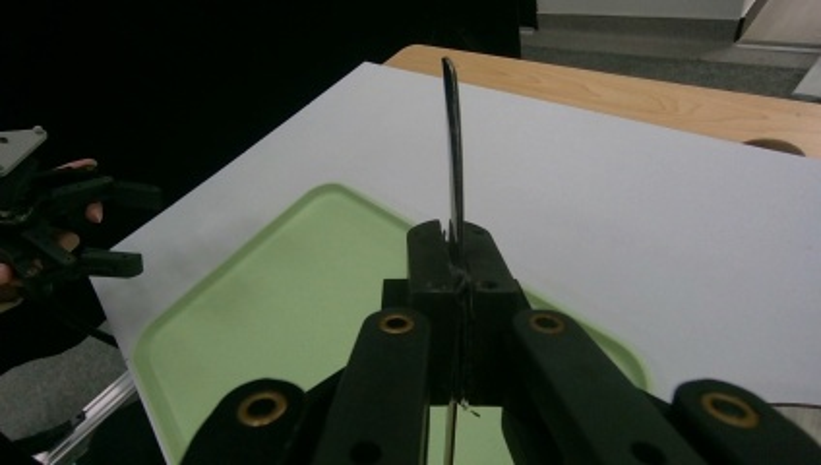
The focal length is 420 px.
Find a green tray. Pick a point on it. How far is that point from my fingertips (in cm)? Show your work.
Where the fingertips would meet: at (443, 256), depth ≈ 11.2 cm
Green tray: at (293, 299), depth ≈ 39.4 cm
Ahead = object depth - fingertip depth = 39.4 - 11.2 = 28.2 cm
Right of the fingertips ≈ -11.8 cm
Down from the fingertips ≈ 5.7 cm
Total distance = √(ahead² + right² + down²) = √(28.2² + (-11.8)² + 5.7²) = 31.1 cm
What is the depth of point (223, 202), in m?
0.536
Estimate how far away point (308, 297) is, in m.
0.389
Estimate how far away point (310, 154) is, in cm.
54.8
